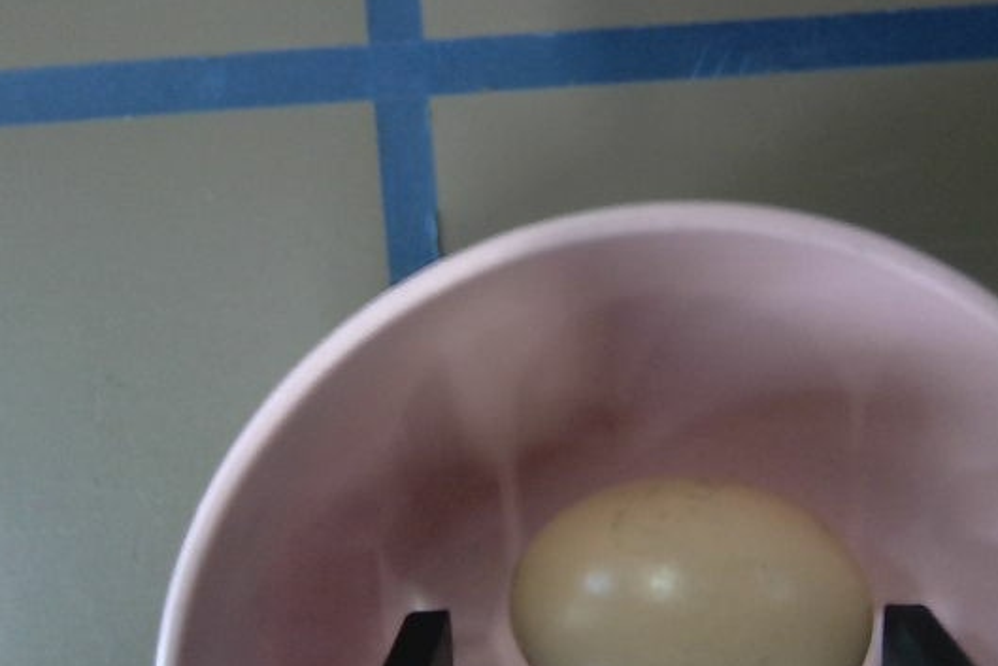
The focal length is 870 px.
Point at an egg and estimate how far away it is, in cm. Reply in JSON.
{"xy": [691, 610], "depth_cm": 13.0}
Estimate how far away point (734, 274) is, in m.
0.12
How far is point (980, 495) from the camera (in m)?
0.14
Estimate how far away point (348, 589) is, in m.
0.15
